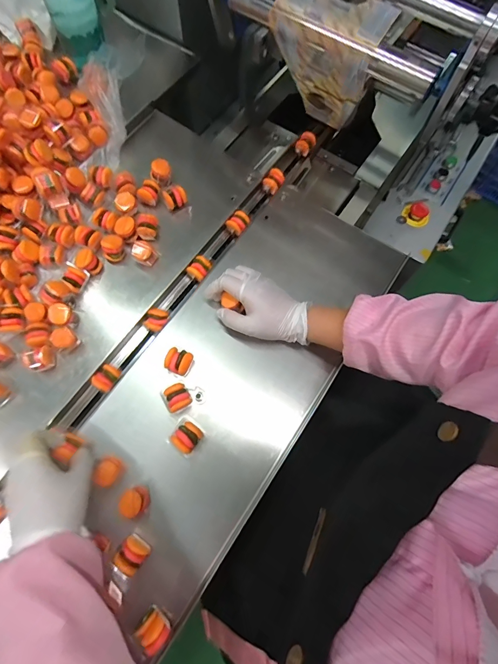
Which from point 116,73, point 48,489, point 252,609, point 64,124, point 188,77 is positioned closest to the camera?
point 48,489

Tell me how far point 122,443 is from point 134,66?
59.7cm

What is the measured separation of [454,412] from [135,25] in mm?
827

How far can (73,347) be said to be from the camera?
1.583 ft

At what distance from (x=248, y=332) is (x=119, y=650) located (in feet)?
1.097

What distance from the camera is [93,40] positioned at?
0.593m

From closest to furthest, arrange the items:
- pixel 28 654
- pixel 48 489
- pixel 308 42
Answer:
pixel 28 654 → pixel 48 489 → pixel 308 42

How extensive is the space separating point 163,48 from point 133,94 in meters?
0.113

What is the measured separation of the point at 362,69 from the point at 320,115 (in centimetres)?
15.7

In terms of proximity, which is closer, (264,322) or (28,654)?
(28,654)

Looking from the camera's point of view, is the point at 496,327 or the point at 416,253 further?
the point at 416,253

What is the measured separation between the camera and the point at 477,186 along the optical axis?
5.071 feet

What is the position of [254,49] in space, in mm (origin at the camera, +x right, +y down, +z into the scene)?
(10, -476, 618)

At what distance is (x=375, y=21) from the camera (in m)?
0.460

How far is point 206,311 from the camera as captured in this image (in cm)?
52.1

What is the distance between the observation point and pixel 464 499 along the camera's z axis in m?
0.230

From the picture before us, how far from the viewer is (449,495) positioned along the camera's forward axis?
0.237m

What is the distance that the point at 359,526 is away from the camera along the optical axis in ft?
0.890

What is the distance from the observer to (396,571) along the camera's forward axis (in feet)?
0.723

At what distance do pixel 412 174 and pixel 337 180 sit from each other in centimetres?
30.6

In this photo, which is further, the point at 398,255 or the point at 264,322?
the point at 398,255

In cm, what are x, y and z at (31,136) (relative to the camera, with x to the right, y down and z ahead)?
(-31.7, -28.6, 53.5)

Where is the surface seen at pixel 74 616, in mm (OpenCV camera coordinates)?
(-140, 228, 293)
